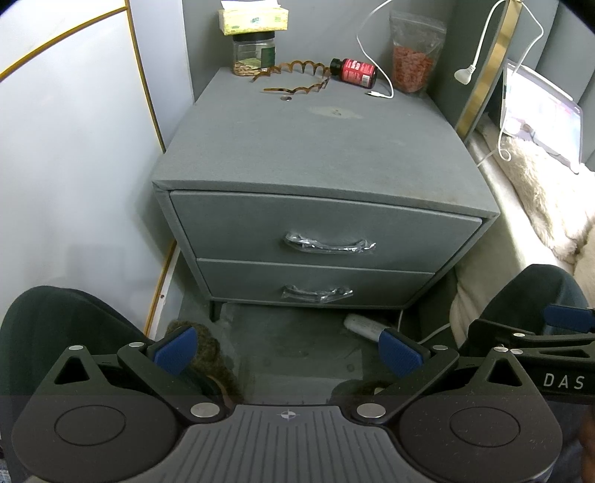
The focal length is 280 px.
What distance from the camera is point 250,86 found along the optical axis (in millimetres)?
406

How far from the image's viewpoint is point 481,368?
0.068 m

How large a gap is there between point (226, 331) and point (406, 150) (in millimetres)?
646

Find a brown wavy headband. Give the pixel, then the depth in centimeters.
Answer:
(298, 77), 42.7 centimeters

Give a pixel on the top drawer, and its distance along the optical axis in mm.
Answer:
(324,226), 392 mm

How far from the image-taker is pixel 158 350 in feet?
0.295

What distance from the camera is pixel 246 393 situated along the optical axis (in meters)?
0.686

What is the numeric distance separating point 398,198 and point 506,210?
0.804 ft

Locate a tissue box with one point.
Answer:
(254, 18)

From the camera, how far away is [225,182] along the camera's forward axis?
31.6cm

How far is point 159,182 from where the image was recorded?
0.315m

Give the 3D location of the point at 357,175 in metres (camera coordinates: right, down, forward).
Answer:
(0.078, -0.103, 0.335)

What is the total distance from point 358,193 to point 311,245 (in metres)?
0.119

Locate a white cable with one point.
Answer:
(358, 41)

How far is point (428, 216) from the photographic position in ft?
1.160

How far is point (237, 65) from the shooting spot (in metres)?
0.393

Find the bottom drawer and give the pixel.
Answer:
[315,282]

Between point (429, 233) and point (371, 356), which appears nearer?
point (429, 233)

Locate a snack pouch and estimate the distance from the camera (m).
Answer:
(414, 62), 0.392 m

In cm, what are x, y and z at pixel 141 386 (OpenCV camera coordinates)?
(-4.7, 3.9, 6.7)

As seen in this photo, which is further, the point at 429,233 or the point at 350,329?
the point at 350,329

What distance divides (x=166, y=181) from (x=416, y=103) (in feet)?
1.514

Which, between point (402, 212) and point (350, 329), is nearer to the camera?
point (402, 212)
